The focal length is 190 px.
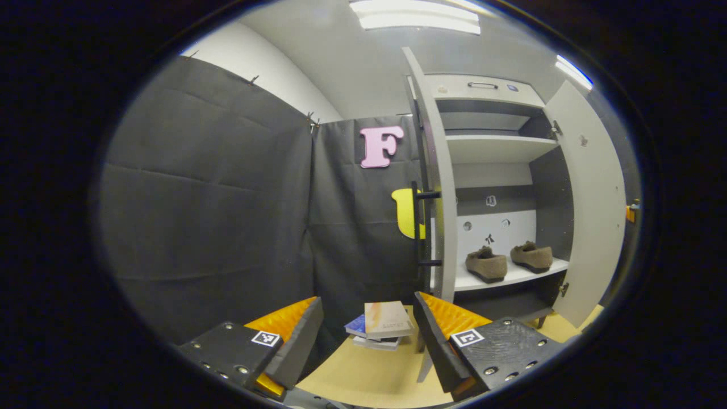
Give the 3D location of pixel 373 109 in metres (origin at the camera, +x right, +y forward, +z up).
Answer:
(0.188, 2.912, 2.021)

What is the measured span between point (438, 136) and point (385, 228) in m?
0.901

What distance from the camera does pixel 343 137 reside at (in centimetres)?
123.8

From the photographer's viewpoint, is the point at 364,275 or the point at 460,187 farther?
the point at 364,275

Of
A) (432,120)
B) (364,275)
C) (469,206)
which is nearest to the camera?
(432,120)

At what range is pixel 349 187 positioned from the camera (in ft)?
3.784

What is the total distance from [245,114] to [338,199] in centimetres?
82.5

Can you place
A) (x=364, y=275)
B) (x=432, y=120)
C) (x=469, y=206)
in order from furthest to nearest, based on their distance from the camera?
(x=364, y=275) → (x=469, y=206) → (x=432, y=120)

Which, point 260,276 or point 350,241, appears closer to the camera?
point 260,276

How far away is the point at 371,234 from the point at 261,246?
628 millimetres

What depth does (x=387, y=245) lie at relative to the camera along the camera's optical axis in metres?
1.051

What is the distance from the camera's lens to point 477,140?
0.442 meters

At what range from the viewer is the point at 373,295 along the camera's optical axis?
40.21 inches

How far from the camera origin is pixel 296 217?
1.022m

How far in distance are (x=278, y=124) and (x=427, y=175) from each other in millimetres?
988

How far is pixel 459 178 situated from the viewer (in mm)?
680

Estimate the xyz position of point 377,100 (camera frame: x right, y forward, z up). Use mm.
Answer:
(245, 2638, 2070)

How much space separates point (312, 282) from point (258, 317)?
0.467 metres

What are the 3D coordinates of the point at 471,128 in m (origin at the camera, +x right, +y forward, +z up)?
(0.470, 0.620, 0.388)

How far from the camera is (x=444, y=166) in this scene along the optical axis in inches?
7.82

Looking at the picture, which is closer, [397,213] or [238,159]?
[238,159]

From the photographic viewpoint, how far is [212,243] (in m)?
0.522

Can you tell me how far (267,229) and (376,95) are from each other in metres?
2.883
